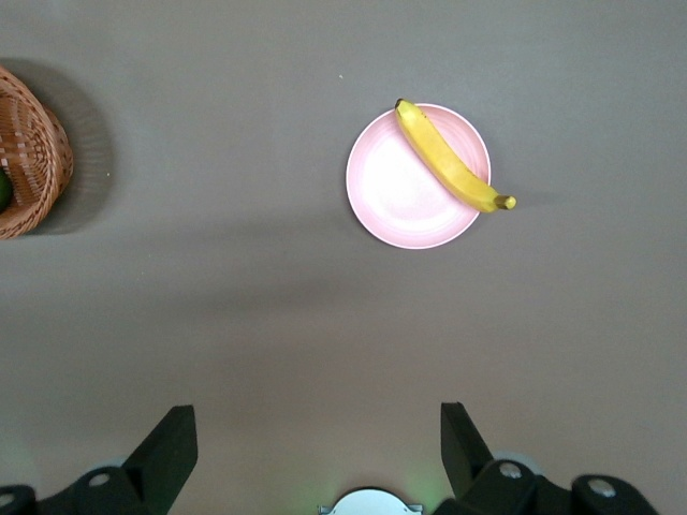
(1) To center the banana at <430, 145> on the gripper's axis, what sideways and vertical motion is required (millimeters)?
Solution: The gripper should go 124mm right and 162mm up.
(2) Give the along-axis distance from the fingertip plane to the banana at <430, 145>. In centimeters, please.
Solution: Approx. 39.2cm.
